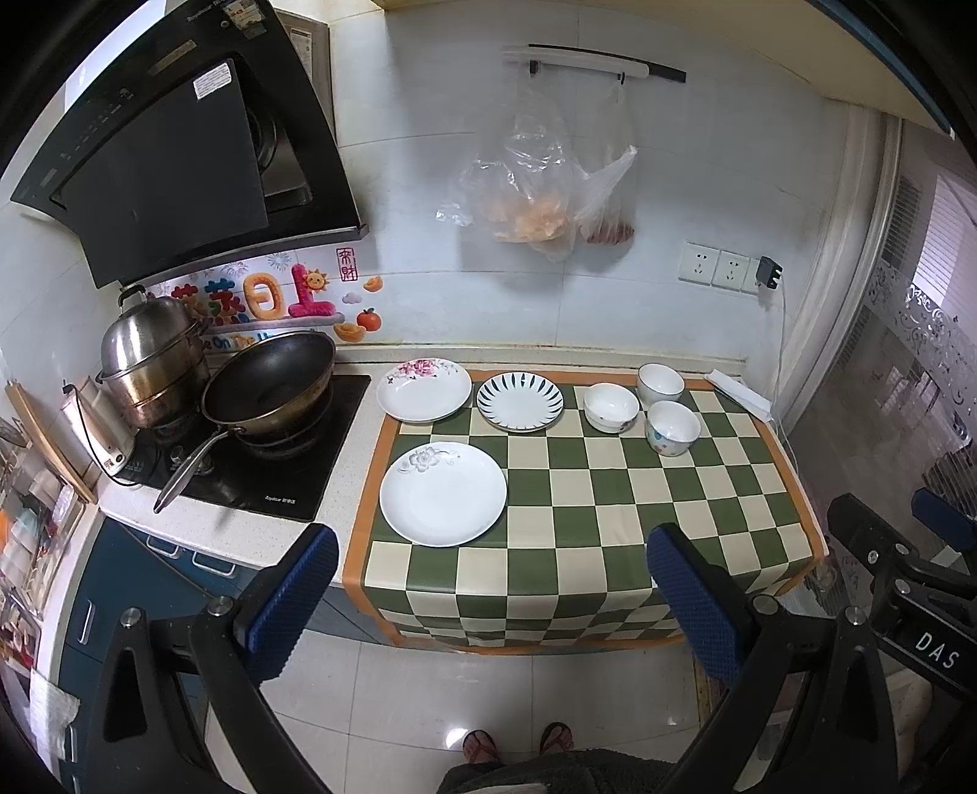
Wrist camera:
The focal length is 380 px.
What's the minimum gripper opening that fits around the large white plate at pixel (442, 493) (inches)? approx. 8.2 inches
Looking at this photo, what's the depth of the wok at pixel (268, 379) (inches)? approx. 28.8 inches
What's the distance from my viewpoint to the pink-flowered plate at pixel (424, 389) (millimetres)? approx. 816 millimetres
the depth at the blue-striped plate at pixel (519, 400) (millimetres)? approx. 786 millimetres
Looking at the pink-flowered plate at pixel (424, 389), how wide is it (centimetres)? approx. 20.5 centimetres
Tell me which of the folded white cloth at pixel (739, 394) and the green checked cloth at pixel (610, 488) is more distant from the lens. the folded white cloth
